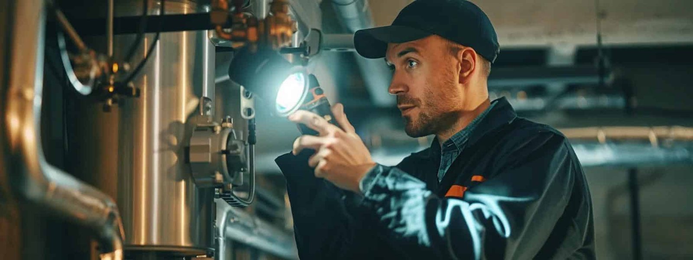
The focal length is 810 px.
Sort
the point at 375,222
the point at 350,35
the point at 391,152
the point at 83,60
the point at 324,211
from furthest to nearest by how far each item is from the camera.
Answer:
the point at 391,152, the point at 350,35, the point at 324,211, the point at 375,222, the point at 83,60

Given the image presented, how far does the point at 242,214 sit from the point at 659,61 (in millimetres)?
3557

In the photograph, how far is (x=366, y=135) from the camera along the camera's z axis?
14.4 feet

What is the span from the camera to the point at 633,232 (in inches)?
213

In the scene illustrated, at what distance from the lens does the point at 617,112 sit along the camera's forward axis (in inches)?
212

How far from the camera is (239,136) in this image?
1.80 m

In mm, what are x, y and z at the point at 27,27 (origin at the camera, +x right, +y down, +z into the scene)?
(-390, -125, 993)

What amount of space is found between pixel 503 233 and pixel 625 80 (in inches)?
169

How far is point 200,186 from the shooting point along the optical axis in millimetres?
1439

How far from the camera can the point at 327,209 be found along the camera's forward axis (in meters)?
1.64

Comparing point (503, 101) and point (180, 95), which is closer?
point (180, 95)

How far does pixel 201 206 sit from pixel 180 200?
7 cm

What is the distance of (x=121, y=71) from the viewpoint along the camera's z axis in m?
1.30

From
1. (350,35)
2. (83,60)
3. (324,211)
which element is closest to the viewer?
(83,60)

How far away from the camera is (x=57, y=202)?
1.03 metres

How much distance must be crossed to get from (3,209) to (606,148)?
3162mm

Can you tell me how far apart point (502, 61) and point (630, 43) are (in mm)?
1087

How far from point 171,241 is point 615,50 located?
14.7 ft

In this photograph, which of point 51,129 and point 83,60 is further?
point 51,129

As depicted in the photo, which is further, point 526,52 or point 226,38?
point 526,52

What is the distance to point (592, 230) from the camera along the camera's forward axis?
1603mm

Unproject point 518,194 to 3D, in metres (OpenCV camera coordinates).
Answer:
(0.30, 0.11, 1.42)

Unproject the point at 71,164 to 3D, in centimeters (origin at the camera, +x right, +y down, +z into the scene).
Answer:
(-47, 6, 137)
